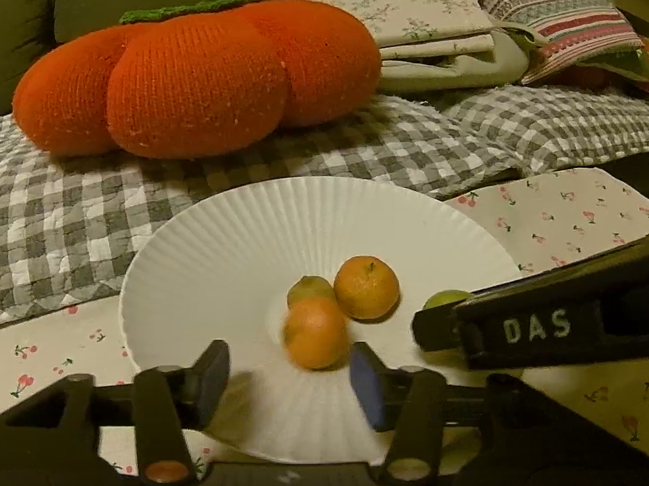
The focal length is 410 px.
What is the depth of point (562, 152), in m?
0.35
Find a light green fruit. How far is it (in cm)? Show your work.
Pixel: (309, 287)
Opposite edges: (287, 293), (331, 285)
Apparent size = √((331 - 287)² + (293 - 285)²) = 45 px
Actual size ≈ 2.3 cm
Depth = focal length × actual size / apparent size = 410 × 2.3 / 45 = 21.0 cm
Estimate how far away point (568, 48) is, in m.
0.43
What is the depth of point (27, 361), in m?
0.21
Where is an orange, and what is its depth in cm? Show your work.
Pixel: (368, 290)
Opposite edges: (334, 288), (399, 288)
Apparent size = 399 - 334 = 65 px
Actual size ≈ 3.6 cm
Depth = focal length × actual size / apparent size = 410 × 3.6 / 65 = 22.7 cm
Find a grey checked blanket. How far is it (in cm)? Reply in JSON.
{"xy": [3, 234], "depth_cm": 24.1}
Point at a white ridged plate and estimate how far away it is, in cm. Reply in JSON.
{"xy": [217, 272], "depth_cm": 23.4}
